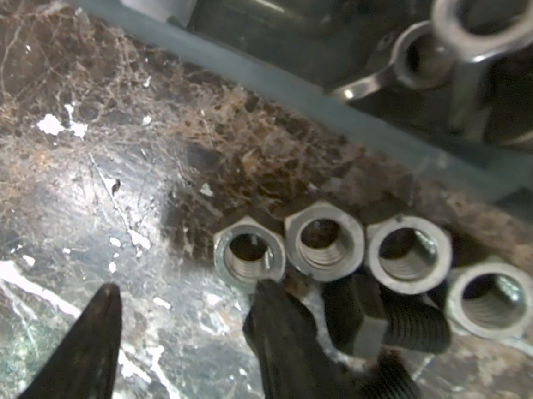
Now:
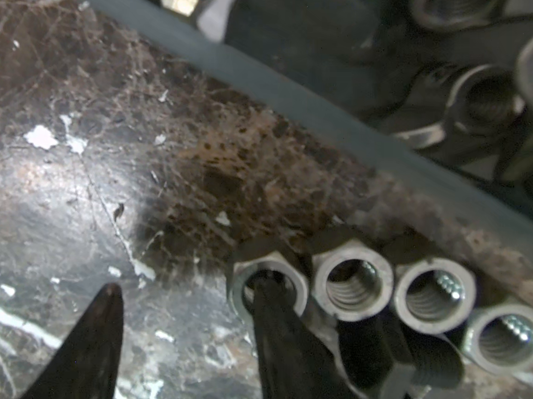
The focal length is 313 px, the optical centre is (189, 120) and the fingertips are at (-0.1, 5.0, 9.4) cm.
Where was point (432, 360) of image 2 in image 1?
[413, 322]
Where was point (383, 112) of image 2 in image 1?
[342, 78]
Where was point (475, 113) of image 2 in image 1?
[420, 68]
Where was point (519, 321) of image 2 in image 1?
[507, 282]
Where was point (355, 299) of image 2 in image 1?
[331, 261]
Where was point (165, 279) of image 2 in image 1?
[158, 248]
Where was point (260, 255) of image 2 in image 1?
[237, 219]
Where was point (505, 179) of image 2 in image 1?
[449, 126]
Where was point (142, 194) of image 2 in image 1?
[134, 170]
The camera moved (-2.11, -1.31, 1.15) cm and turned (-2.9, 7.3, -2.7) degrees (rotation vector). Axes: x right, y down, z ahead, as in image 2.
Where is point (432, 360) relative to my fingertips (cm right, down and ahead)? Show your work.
Same point in image 1: (413, 322)
Lens distortion: small
Without the rotation = (413, 322) rotated by (2.9, -7.3, 2.7) degrees = (344, 295)
Disparity in x = 344 - 432 = -88 px
Pixels from centre = 344 - 189 = 155 px
Depth = (focal length * move right - pixels from centre * move ahead) / disparity = (313 * (-2.11) - 155 * 1.15) / (-88) = (-660.43 - 178.25) / (-88) = -838.68 / (-88) = 9.5 cm
Right of the camera ≈ 7.4 cm
Down from the camera ≈ 6.9 cm
Offset = (right, down, depth) - fingertips = (7.4, 6.9, 9.5) - (-0.1, 5.0, 9.4) = (7.5, 1.9, 0.1) cm
Between the fingers? no
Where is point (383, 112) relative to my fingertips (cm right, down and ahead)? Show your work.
Same point in image 1: (342, 78)
Lens distortion: small
Without the rotation = (342, 78) rotated by (2.9, -7.3, 2.7) degrees = (298, 70)
Disparity in x = 298 - 383 = -85 px
Pixels from centre = 298 - 189 = 109 px
Depth = (focal length * move right - pixels from centre * move ahead) / disparity = (313 * (-2.11) - 109 * 1.15) / (-85) = (-660.43 - 125.35) / (-85) = -785.78 / (-85) = 9.2 cm
Right of the camera = (x - centre x) * depth / focal length = (383 - 189) * 9.2 / 313 = 5.7 cm
Down from the camera = (y - centre y) * depth / focal length = (112 - 120) * 9.2 / 313 = -0.2 cm
Offset = (right, down, depth) - fingertips = (5.7, -0.2, 9.2) - (-0.1, 5.0, 9.4) = (5.8, -5.2, -0.2) cm
Between the fingers? no
